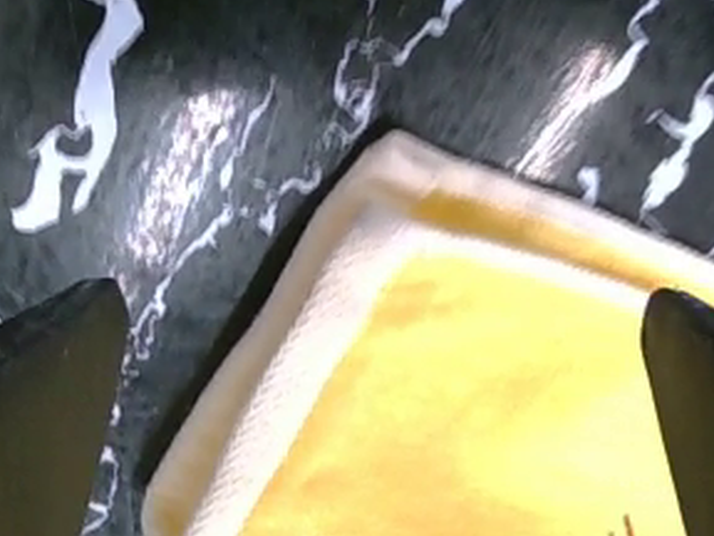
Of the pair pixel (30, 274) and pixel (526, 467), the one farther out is pixel (526, 467).
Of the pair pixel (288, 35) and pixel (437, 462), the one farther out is pixel (437, 462).
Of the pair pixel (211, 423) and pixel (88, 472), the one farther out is pixel (211, 423).
